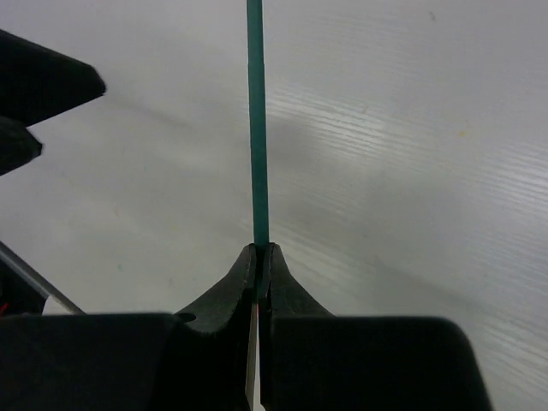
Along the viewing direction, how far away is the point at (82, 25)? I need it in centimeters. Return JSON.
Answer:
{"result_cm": 35.9}
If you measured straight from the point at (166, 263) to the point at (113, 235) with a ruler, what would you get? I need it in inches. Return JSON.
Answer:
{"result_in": 3.1}
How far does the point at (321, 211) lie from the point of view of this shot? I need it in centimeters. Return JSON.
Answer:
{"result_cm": 24.2}
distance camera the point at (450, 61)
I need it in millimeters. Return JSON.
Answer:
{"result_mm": 200}
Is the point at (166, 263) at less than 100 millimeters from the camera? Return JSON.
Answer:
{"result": false}
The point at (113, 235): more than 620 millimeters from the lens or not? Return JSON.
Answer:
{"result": false}
